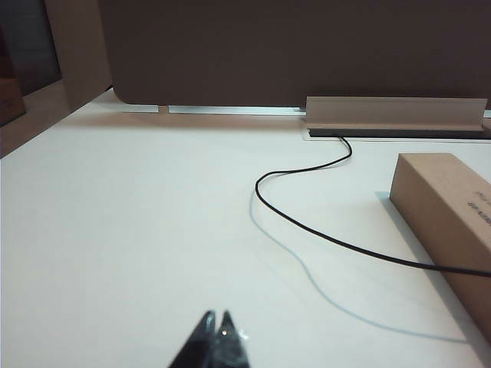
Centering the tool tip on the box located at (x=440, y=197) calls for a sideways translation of 19.2 cm to the right.
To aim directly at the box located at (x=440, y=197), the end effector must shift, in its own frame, down.
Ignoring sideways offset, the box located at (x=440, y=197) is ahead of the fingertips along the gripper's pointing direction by 23.2 cm.
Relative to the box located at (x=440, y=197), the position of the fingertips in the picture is lower.
